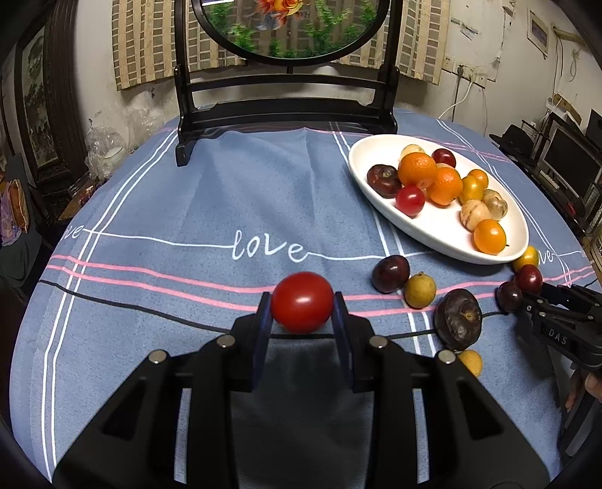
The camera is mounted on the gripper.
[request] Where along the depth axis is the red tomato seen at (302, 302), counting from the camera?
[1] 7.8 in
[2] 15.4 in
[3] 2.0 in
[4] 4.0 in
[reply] 4
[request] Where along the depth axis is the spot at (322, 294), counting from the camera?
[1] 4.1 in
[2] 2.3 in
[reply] 1
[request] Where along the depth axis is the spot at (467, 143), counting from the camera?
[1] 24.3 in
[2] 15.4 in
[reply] 2
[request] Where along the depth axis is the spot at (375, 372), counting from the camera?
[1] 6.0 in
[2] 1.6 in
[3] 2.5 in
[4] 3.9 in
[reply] 3
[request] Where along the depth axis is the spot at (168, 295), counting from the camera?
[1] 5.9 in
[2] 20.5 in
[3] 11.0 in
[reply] 1
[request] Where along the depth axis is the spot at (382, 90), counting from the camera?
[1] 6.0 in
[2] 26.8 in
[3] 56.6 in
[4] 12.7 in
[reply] 4
